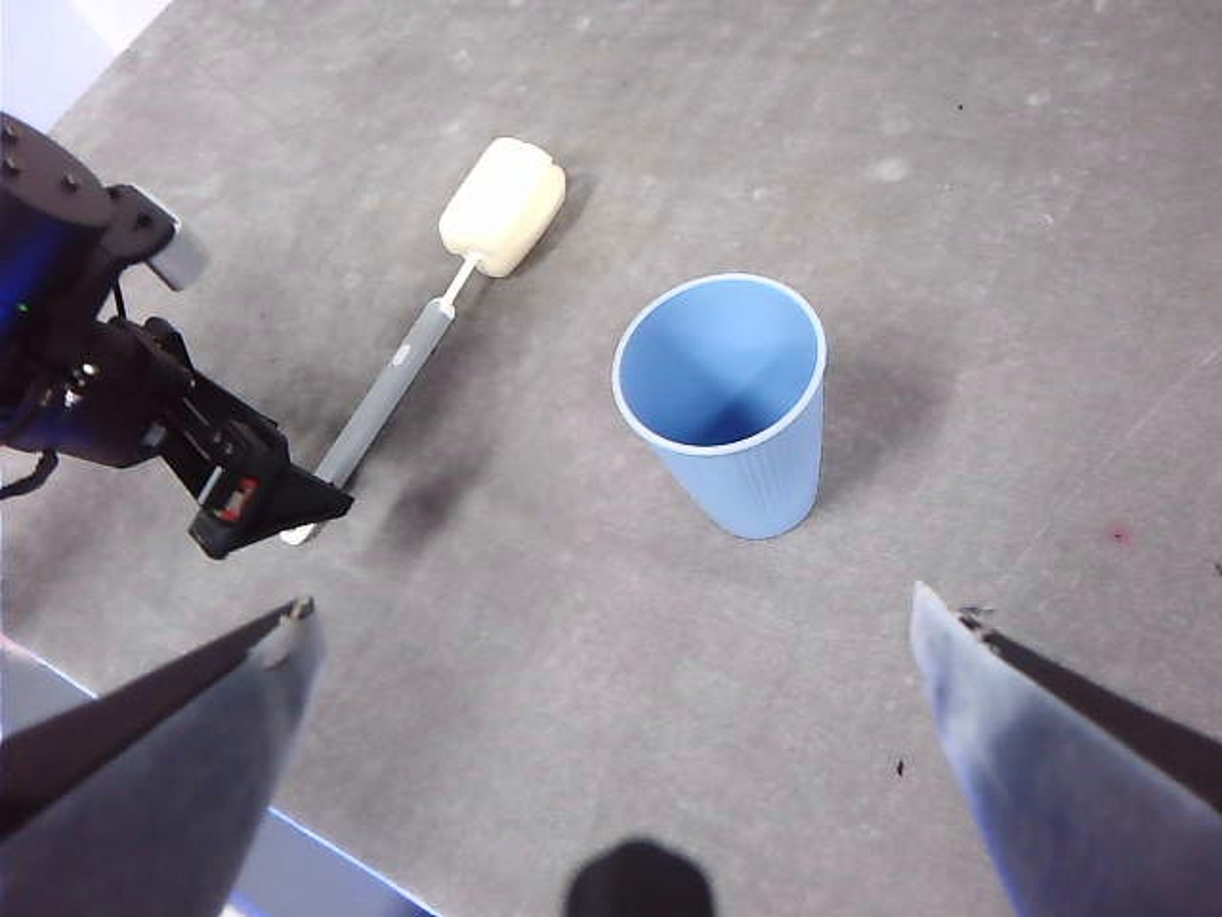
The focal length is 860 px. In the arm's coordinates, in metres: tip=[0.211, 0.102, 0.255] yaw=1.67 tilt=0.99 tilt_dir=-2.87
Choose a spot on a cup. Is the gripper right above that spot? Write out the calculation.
Cup: pixel (722, 358)
Going straight down, the gripper lands at: (776, 876)
Offset right in the picture ~ 0.001 m
Offset up in the picture ~ 0.200 m
Picture right, in the arm's axes = (cos(yaw), sin(yaw)) = (cos(1.67), sin(1.67)) = (-0.099, 0.995)
Picture up, in the arm's axes = (-sin(yaw), cos(yaw)) = (-0.995, -0.099)
Move = offset right * picture right + offset up * picture up = 0.001 * (-0.099, 0.995) + 0.200 * (-0.995, -0.099) = (-0.199, -0.019) m
Goal = tip + move = (0.211, 0.102) + (-0.199, -0.019) = (0.012, 0.083) m
Length of the move = sqrt((-0.199)**2 + (-0.019)**2) = 0.200 m
Lined up (within 0.02 m)? 0.200 >= 0.02, so no
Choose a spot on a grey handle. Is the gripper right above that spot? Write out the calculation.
Grey handle: pixel (375, 409)
Going straight down, the gripper lands at: (776, 876)
Offset right in the picture ~ -0.209 m
Offset up in the picture ~ 0.251 m
Picture right, in the arm's axes = (cos(yaw), sin(yaw)) = (cos(1.67), sin(1.67)) = (-0.099, 0.995)
Picture up, in the arm's axes = (-sin(yaw), cos(yaw)) = (-0.995, -0.099)
Move = offset right * picture right + offset up * picture up = -0.209 * (-0.099, 0.995) + 0.251 * (-0.995, -0.099) = (-0.229, -0.233) m
Goal = tip + move = (0.211, 0.102) + (-0.229, -0.233) = (-0.018, -0.131) m
Length of the move = sqrt((-0.229)**2 + (-0.233)**2) = 0.327 m
Lined up (within 0.02 m)? 0.327 >= 0.02, so no
